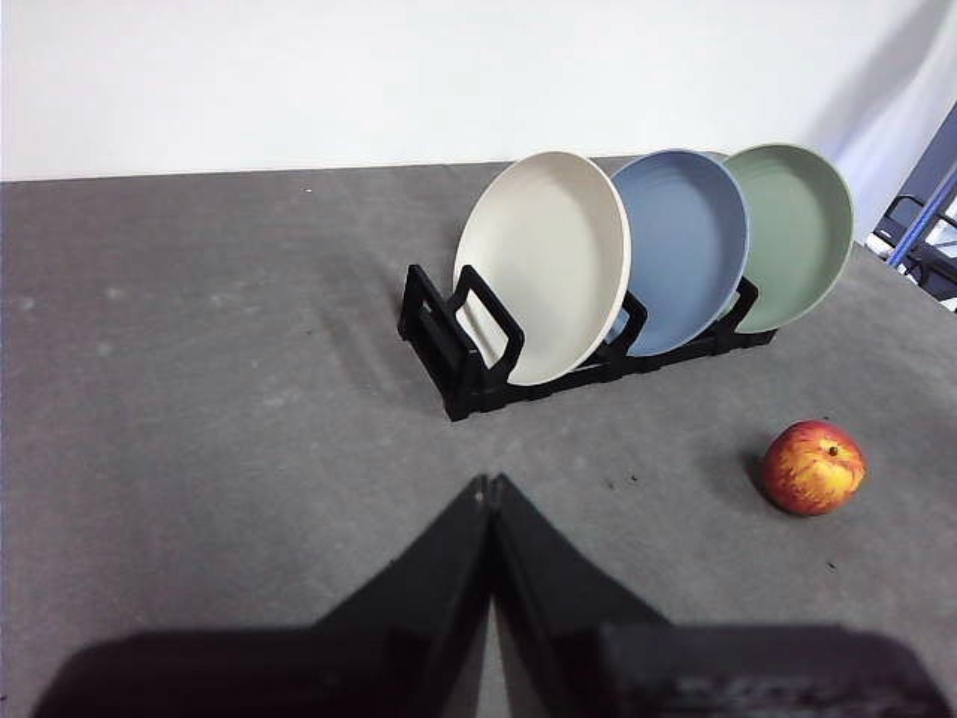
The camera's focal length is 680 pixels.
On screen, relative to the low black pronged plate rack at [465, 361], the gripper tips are lower.
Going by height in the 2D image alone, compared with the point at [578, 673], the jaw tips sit higher.
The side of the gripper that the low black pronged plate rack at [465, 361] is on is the left.
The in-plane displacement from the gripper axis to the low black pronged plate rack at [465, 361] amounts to 1.9 centimeters left and 11.5 centimeters down.
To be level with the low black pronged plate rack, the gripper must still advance 38.2 centimeters.
